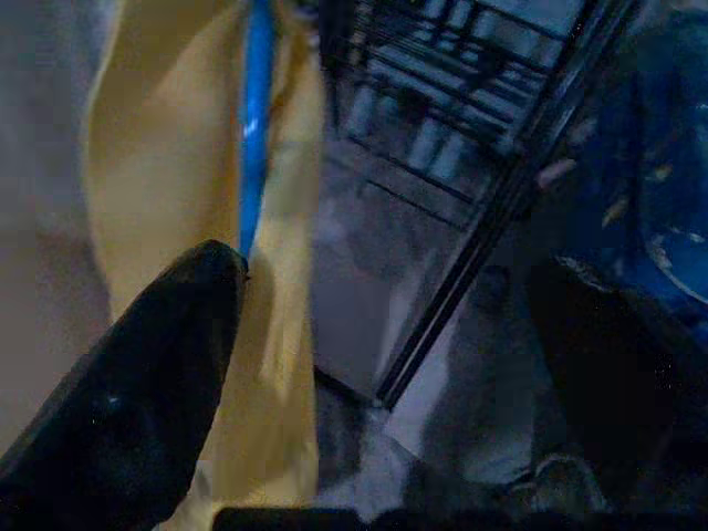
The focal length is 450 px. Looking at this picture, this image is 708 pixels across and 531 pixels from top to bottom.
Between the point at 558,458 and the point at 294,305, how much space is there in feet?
1.334

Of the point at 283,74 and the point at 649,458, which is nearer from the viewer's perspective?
the point at 649,458

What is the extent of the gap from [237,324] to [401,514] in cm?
6.4

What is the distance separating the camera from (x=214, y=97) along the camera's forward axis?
114 millimetres

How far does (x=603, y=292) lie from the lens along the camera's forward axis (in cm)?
7.9

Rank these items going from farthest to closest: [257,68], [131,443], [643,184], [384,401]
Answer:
[384,401] > [643,184] > [257,68] > [131,443]

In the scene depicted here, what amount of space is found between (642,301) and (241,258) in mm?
84

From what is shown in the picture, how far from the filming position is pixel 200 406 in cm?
7.6

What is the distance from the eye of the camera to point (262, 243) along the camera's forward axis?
0.356ft

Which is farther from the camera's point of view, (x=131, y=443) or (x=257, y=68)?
(x=257, y=68)

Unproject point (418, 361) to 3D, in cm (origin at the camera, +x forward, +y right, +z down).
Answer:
(69.5, 10.2, 15.6)

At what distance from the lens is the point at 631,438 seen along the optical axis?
6.9cm

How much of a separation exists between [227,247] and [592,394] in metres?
0.083

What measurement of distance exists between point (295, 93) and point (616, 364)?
8.7 cm

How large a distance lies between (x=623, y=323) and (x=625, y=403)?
0.041ft

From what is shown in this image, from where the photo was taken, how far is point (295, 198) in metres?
0.109

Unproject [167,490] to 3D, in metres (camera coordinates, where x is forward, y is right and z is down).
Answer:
(0.068, -0.028, 0.035)

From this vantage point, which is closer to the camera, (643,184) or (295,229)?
(295,229)

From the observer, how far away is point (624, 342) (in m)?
0.072

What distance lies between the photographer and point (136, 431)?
0.200 feet

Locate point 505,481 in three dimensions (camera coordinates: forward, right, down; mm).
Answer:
(497, 170, 247)

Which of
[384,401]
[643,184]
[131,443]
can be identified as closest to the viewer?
[131,443]

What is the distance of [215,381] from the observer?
0.269 feet
